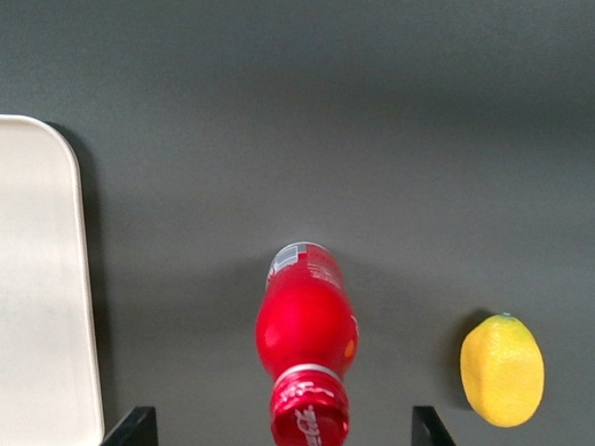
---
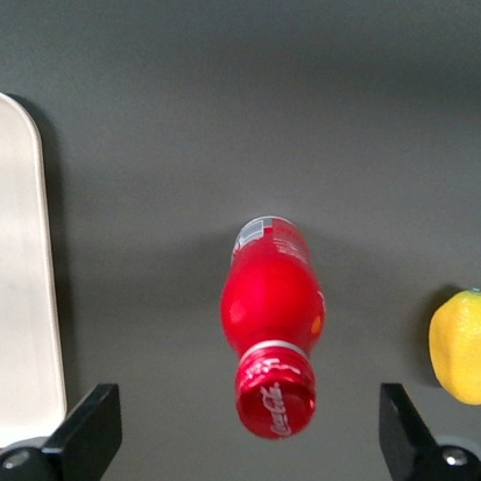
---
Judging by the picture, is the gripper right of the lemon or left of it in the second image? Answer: Left
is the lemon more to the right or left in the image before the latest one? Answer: Right
